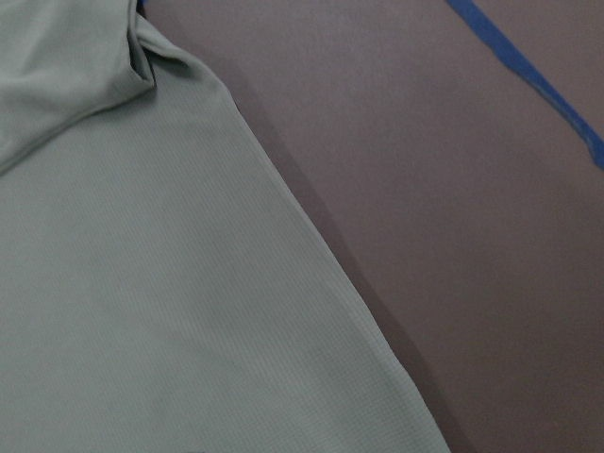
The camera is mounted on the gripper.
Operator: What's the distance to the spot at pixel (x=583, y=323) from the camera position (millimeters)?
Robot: 195 mm.
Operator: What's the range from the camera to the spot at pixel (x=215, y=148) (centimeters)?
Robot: 26.0 cm.
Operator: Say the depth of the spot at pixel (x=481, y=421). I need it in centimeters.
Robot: 20.0 cm.
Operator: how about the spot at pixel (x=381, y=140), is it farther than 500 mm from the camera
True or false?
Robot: False.
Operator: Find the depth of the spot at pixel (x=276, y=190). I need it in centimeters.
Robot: 24.5 cm.
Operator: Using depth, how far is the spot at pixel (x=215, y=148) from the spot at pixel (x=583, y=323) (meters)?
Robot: 0.210 m.
